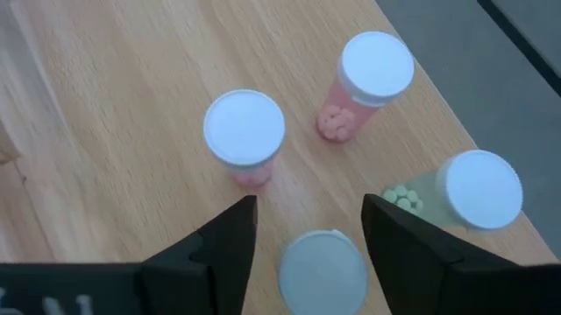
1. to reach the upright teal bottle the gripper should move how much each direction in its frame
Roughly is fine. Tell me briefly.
0 mm to the right, 3 mm down and 30 mm back.
